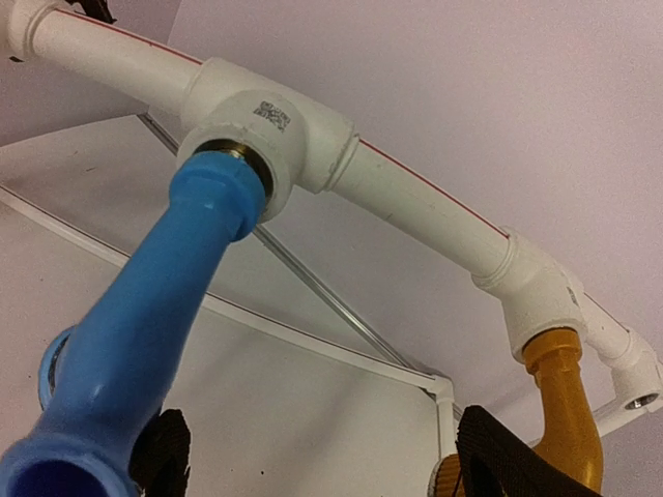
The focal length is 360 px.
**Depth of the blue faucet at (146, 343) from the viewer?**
The camera is 2.5 in from the blue faucet at (146, 343).

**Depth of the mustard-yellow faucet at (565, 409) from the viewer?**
The camera is 4.4 in from the mustard-yellow faucet at (565, 409).

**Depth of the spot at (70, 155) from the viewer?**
The camera is 22.0 in from the spot at (70, 155).

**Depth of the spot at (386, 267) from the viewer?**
The camera is 23.8 in from the spot at (386, 267).

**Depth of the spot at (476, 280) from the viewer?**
The camera is 6.3 in from the spot at (476, 280).

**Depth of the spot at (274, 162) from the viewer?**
The camera is 4.1 in from the spot at (274, 162).

